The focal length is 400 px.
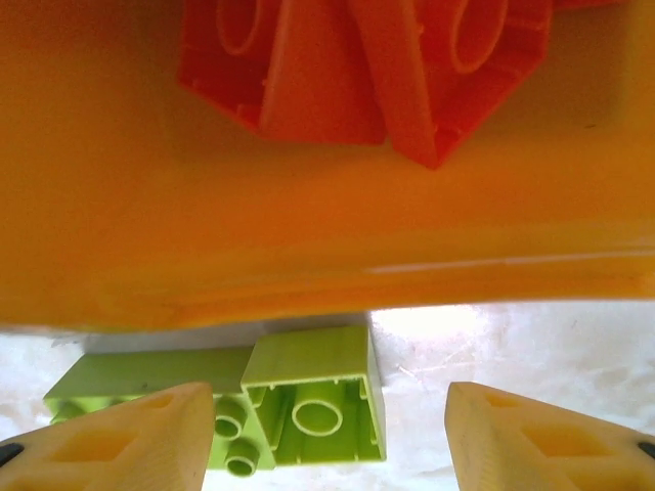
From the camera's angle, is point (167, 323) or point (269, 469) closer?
point (167, 323)

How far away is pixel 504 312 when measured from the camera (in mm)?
109

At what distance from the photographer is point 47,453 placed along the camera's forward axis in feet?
0.200

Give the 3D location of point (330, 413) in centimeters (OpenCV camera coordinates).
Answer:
(0.1, 4.3, 10.6)

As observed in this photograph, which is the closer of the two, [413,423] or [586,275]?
[586,275]

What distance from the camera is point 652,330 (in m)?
0.107

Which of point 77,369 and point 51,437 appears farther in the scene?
point 77,369

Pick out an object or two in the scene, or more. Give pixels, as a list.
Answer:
- orange plastic bin [307,246]

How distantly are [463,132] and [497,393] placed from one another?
5.3cm

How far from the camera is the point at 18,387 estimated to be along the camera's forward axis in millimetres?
143

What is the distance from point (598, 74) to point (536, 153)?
19 mm

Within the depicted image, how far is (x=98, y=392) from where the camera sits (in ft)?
0.374

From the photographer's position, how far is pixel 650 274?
0.066 m

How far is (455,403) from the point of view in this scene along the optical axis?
87 millimetres

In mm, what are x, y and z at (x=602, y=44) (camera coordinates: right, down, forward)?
(55, -41, 79)

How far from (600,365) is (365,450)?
71mm

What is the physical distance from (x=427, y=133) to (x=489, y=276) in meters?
0.027

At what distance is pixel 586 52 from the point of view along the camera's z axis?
8.0 centimetres
